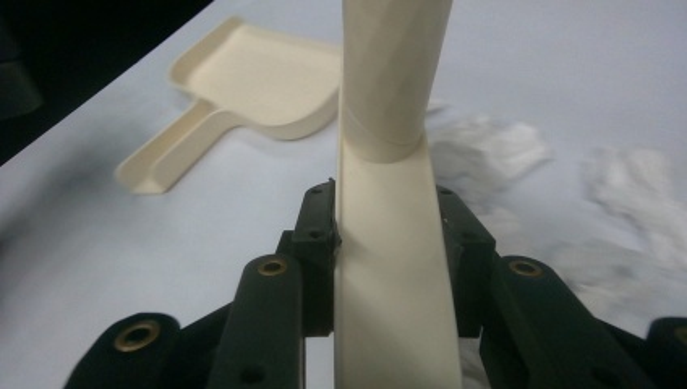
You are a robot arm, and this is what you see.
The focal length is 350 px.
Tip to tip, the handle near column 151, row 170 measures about 3 in.
